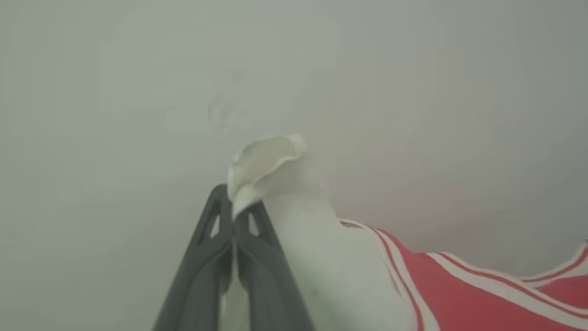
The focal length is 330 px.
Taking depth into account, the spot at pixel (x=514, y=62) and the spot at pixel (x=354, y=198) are 7.4 inches apart.
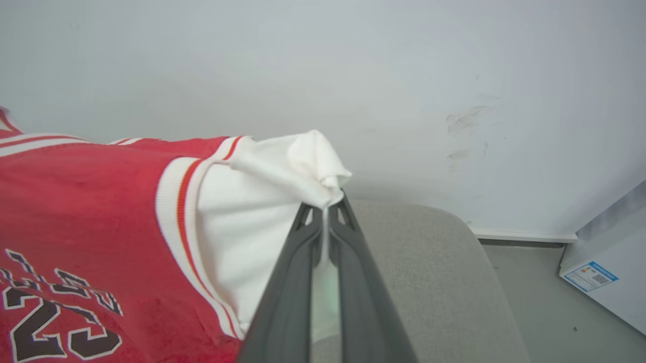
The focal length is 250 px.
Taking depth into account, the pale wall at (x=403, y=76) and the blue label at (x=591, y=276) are 30.8 inches apart.
